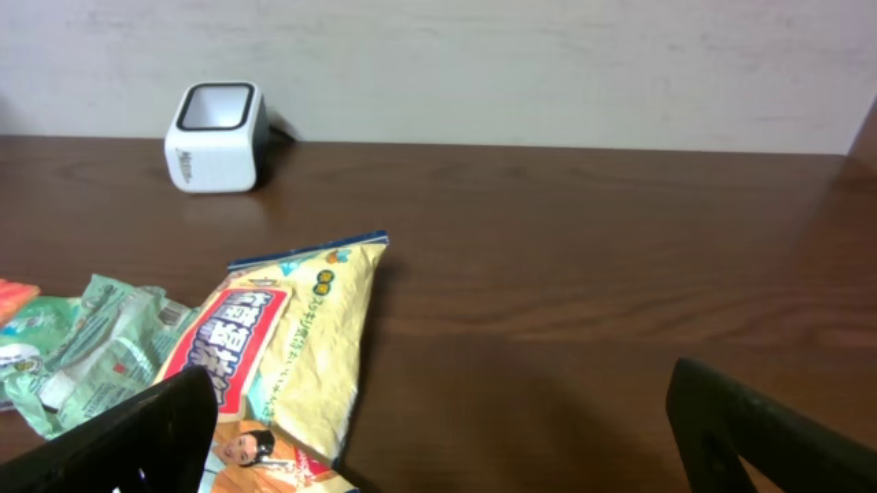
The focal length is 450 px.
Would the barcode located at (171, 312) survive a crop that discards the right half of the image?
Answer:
yes
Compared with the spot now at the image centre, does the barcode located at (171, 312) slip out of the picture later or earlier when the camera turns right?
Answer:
earlier
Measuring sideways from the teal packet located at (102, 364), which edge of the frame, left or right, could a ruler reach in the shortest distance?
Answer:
left
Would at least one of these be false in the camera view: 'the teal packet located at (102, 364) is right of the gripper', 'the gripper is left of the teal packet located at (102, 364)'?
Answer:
yes
